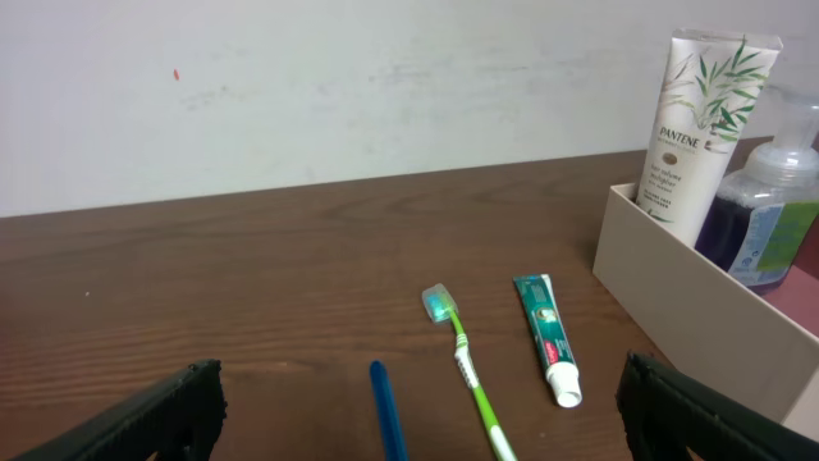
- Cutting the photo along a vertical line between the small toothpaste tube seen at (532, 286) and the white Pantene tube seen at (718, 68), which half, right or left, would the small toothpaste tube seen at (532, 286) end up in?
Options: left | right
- left
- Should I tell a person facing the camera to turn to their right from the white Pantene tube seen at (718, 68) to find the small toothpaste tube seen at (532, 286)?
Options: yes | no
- yes
